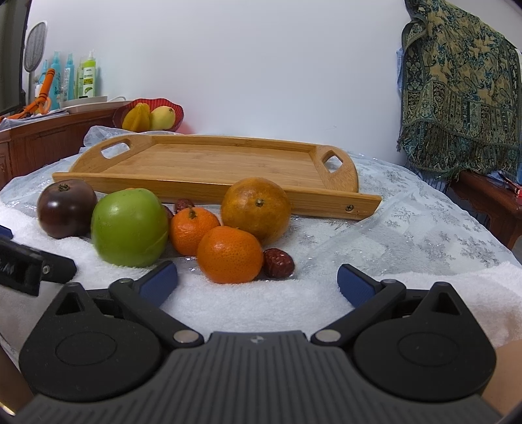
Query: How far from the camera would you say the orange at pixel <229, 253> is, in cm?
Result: That's 13.8 cm.
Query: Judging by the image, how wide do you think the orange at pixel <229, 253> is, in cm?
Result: 4.1 cm wide.
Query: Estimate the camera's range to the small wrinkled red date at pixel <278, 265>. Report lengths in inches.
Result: Its depth is about 6.0 in.
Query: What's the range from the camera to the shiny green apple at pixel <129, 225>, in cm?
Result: That's 13.5 cm.
